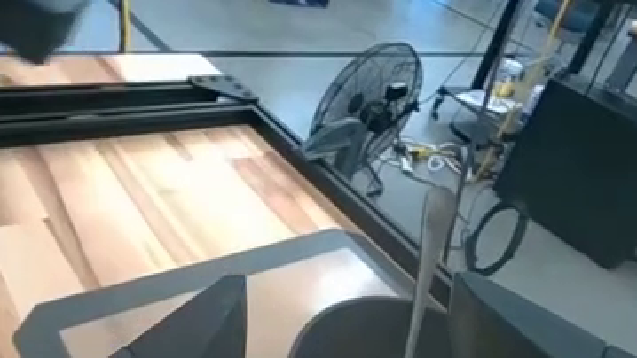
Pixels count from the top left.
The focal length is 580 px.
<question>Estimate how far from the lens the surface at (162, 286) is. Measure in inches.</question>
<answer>approximately 15.7 in</answer>
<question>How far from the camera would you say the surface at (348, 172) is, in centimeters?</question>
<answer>approximately 63.3 cm</answer>
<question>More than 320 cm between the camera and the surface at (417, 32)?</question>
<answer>yep</answer>
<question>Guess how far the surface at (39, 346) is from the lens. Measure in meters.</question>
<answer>approximately 0.328 m</answer>
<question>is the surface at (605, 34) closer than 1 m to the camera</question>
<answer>nope</answer>
